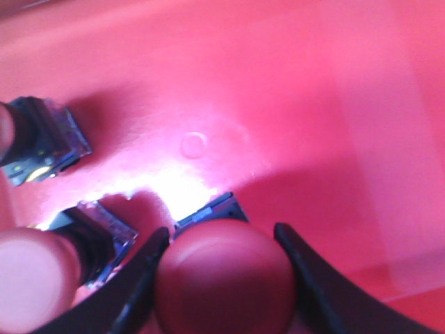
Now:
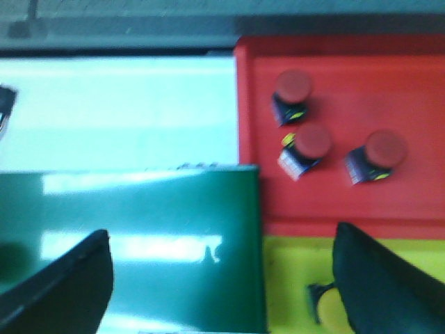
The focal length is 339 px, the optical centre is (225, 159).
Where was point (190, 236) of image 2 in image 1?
out of view
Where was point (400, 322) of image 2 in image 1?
on the gripper
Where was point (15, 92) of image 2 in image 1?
out of view
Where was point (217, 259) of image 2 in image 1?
out of view
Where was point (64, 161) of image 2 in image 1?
out of view
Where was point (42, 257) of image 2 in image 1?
out of view
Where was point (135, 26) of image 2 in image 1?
out of view
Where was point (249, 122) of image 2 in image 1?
out of view
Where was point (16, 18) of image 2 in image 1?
out of view
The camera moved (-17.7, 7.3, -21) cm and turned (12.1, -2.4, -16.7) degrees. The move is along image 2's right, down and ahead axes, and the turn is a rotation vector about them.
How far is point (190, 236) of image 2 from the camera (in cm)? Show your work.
Same point in image 1: out of view, so can't triangulate
Depth by eye ≈ 31.7 cm
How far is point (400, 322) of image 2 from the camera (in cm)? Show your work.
Same point in image 1: it moves with the camera, so can't triangulate
Depth by eye ≈ 7.8 cm
